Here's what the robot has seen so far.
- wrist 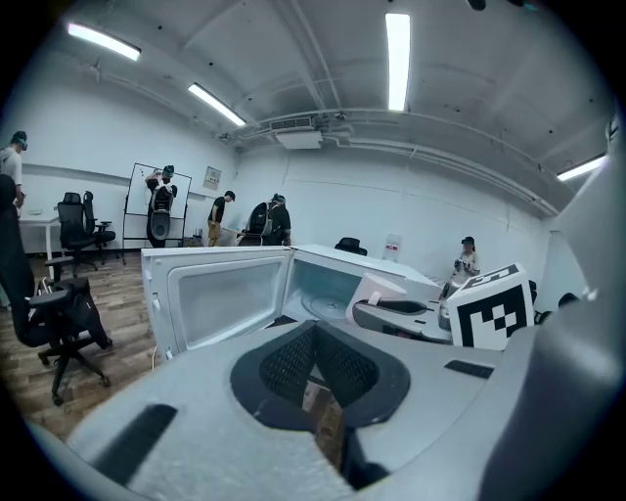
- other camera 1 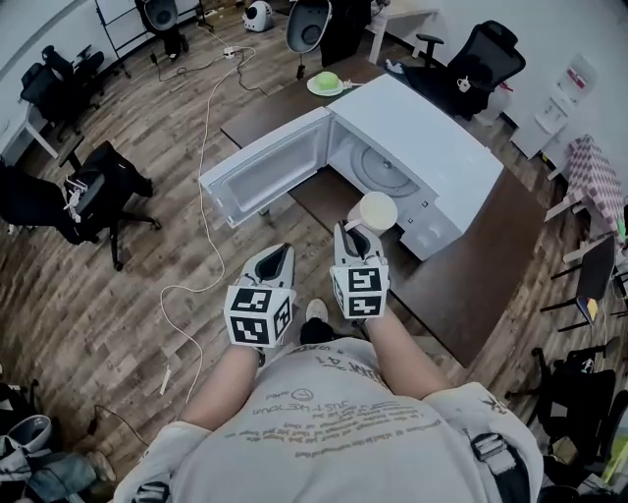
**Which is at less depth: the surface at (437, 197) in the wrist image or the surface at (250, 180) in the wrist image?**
The surface at (437, 197) in the wrist image.

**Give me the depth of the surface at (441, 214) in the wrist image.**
About 2.18 m.

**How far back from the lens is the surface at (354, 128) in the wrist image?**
About 2.36 m.

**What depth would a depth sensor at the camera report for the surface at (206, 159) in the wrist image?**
About 2.91 m.

